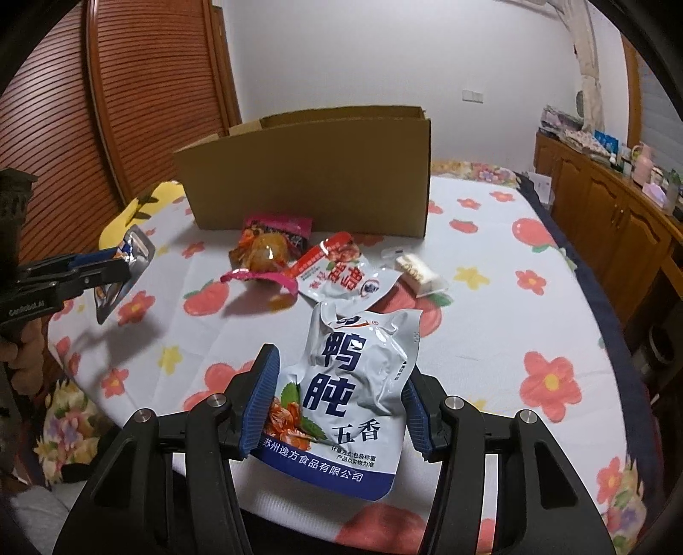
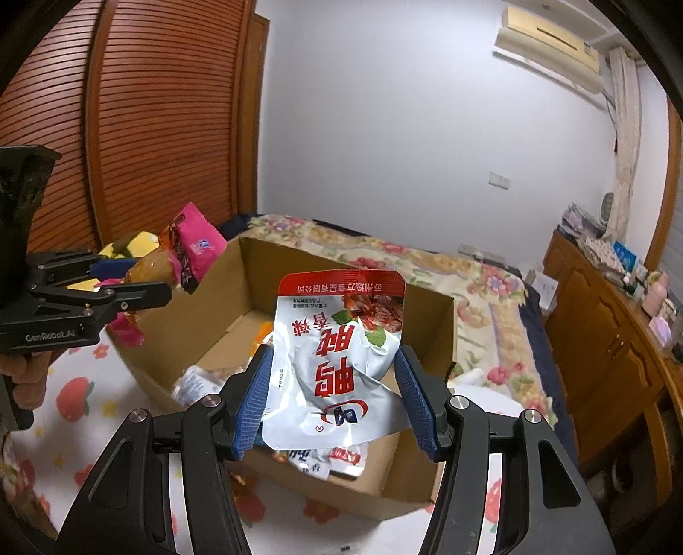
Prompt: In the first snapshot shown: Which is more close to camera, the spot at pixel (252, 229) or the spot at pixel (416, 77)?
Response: The spot at pixel (252, 229).

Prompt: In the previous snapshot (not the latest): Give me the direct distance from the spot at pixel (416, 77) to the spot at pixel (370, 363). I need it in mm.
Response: About 2134 mm.

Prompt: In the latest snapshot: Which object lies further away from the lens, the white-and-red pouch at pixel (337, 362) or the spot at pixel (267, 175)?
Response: The spot at pixel (267, 175).

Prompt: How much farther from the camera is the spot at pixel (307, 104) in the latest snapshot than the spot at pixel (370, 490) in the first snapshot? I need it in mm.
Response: 1623 mm.

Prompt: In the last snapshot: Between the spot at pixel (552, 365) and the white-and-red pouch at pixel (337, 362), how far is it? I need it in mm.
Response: About 1011 mm.

